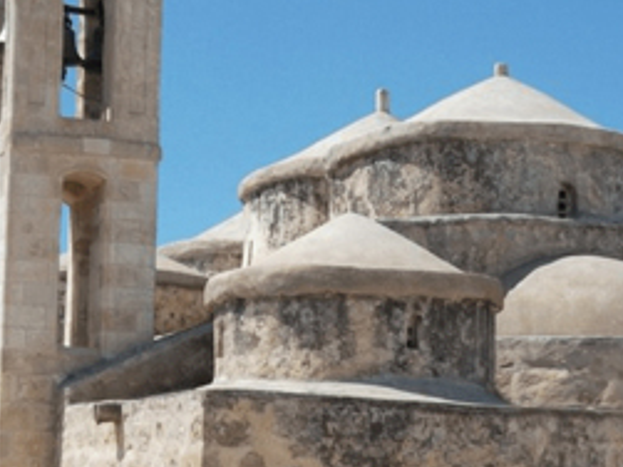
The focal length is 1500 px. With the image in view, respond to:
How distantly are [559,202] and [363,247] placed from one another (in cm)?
359

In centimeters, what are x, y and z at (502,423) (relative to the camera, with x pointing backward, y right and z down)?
(-1039, 133, 132)

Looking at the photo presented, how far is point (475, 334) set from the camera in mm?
11344

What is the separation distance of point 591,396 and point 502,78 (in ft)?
16.2

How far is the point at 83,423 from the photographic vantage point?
1219 centimetres

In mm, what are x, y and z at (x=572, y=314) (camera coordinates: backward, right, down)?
(-12323, 2161, 671)

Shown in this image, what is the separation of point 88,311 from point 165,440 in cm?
379

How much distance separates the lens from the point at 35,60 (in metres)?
13.5

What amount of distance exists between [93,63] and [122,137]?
3.83 feet

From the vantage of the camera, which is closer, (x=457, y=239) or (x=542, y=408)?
(x=542, y=408)

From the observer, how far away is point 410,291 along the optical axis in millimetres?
11020

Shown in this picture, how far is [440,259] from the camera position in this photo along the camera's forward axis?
487 inches

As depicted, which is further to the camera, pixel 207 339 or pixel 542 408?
pixel 207 339

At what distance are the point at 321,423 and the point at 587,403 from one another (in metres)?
2.99

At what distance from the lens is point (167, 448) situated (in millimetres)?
10324

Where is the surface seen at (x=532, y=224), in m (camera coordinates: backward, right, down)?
(-13.43, 1.99, -0.08)

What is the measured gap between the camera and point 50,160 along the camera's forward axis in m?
13.4

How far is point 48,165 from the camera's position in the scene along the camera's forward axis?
13.4 meters

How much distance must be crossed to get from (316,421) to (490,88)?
6.56 m

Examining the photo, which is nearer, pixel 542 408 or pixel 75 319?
pixel 542 408

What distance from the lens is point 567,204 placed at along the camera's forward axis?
1440cm
